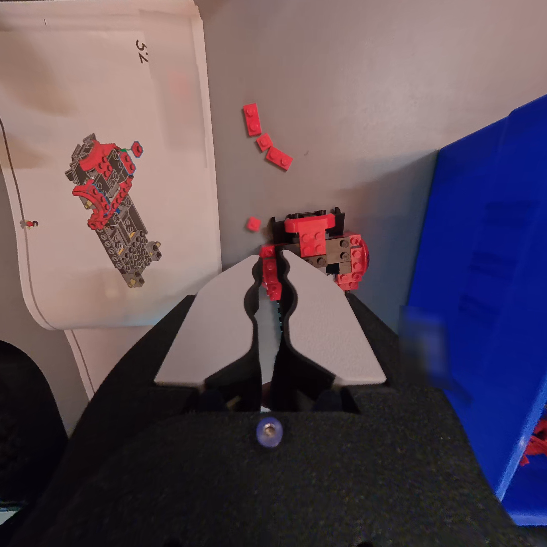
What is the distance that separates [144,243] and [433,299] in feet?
0.626

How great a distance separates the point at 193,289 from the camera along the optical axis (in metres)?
0.159

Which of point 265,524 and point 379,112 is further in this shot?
point 379,112

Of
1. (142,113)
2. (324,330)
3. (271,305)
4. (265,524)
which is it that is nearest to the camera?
(265,524)

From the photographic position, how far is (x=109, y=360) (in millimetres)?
190

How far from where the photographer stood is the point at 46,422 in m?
0.196

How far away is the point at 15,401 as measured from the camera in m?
0.180

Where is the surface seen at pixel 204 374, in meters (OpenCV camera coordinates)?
(-0.020, 0.029, 0.065)

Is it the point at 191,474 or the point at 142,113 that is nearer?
the point at 191,474

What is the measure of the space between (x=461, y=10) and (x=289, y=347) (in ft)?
0.682

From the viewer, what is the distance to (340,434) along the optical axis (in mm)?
49

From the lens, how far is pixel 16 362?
7.08 inches

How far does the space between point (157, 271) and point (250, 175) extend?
0.089 m

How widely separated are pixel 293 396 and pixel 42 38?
27.6 cm

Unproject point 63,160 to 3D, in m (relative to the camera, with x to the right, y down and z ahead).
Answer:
(-0.129, -0.070, 0.141)

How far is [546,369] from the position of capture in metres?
0.081

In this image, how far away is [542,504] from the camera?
0.186m
